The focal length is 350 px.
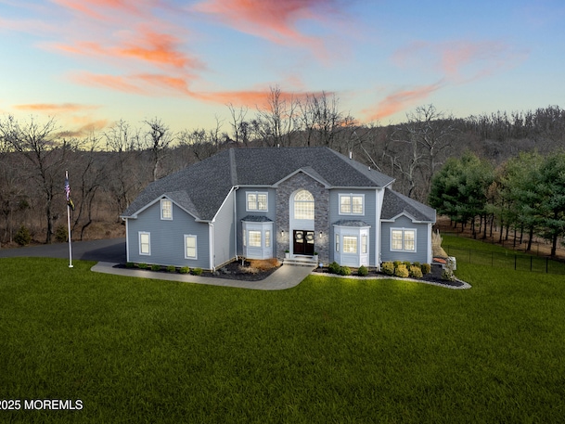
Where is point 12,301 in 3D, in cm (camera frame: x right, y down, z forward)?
(-1349, 445, 1758)

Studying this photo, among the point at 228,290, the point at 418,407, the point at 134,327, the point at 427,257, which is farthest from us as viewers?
the point at 427,257

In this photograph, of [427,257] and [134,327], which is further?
[427,257]

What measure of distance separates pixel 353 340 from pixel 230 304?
6.40 metres

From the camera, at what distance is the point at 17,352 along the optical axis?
12325 mm

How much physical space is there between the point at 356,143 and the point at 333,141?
664 cm

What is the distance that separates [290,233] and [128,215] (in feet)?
38.4

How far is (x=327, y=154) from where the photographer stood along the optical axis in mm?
26910

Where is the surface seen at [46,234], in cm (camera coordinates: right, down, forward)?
(-2564, 242, 3828)

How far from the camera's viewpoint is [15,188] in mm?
38118

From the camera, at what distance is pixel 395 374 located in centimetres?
1085

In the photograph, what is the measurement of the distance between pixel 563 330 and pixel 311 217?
1492 centimetres

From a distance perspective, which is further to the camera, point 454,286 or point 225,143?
point 225,143

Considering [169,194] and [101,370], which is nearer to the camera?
[101,370]

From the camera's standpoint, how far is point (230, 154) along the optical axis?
29259 mm

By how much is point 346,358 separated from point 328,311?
431 cm

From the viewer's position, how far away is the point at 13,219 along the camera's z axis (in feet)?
132

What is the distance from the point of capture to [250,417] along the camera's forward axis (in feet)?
29.4

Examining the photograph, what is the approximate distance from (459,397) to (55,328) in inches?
583

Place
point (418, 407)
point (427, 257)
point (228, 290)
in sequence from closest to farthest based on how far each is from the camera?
1. point (418, 407)
2. point (228, 290)
3. point (427, 257)

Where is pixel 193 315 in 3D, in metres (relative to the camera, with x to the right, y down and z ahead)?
(-3.95, 4.60, 15.60)

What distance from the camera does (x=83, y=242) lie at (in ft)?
116

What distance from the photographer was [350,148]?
57.6 meters
